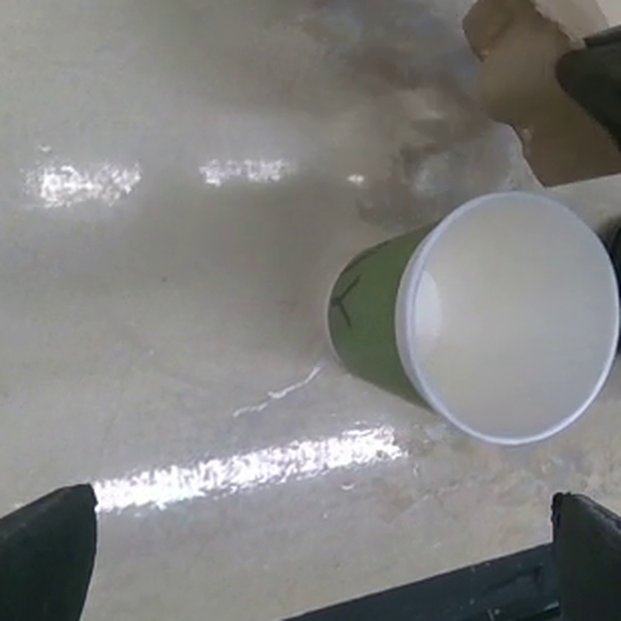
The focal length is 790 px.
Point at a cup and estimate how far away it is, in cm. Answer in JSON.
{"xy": [479, 316], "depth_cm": 35.1}
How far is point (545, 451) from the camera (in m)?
0.418
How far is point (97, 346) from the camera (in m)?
0.317
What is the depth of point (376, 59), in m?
0.359
